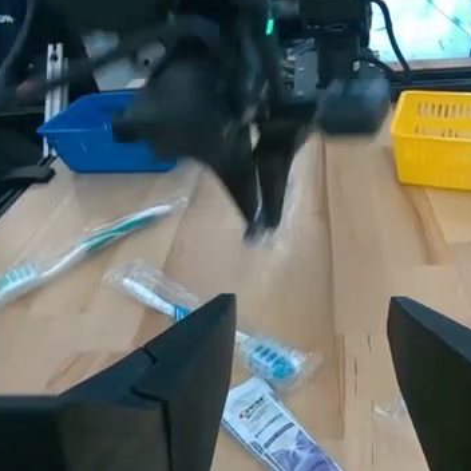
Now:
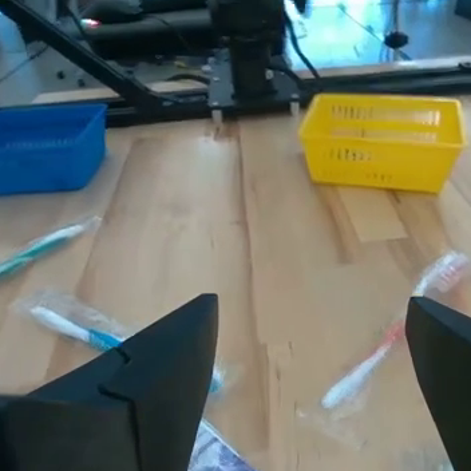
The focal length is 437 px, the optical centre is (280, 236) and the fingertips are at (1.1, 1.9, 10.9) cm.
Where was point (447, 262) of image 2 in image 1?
out of view
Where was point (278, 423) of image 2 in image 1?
[354, 415]
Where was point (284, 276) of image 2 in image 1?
[365, 270]
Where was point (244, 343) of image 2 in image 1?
[323, 331]
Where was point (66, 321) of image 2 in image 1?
[153, 295]
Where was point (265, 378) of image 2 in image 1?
[342, 367]
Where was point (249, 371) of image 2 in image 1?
[327, 359]
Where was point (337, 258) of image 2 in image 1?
[422, 259]
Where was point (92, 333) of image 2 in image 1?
[177, 309]
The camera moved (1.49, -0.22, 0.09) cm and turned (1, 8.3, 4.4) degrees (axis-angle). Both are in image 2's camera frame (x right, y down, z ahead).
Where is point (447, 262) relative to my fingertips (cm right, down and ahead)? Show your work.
In image 1: out of view, so can't triangulate
Estimated depth: about 32.7 cm
Right of the camera = (x - centre x) * depth / focal length = (447 - 280) * 32.7 / 437 = 12.5 cm
Down from the camera = (y - centre y) * depth / focal length = (262 - 236) * 32.7 / 437 = 1.9 cm
From the fingertips = (right, down, depth) - fingertips = (12.5, 1.9, 32.7) - (1.1, 1.9, 10.9) = (11.4, 0.0, 21.8) cm
Between the fingers? no
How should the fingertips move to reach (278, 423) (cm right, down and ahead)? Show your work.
In image 1: (354, 415)
Lens distortion: small
Without the rotation = (354, 415) rotated by (-1, -8.3, -4.4) degrees = (304, 417)
Disparity in x = 304 - 278 = 26 px
Pixels from centre = 304 - 280 = 24 px
Depth = (focal length * move right - pixels from centre * move ahead) / disparity = (437 * 1.49 - 24 * 0.09) / 26 = (651.13 - 2.16) / 26 = 648.97 / 26 = 25.0 cm
Right of the camera = (x - centre x) * depth / focal length = (278 - 280) * 25.0 / 437 = -0.1 cm
Down from the camera = (y - centre y) * depth / focal length = (423 - 236) * 25.0 / 437 = 10.7 cm
From the fingertips = (right, down, depth) - fingertips = (-0.1, 10.7, 25.0) - (1.1, 1.9, 10.9) = (-1.2, 8.8, 14.1) cm
Between the fingers? no
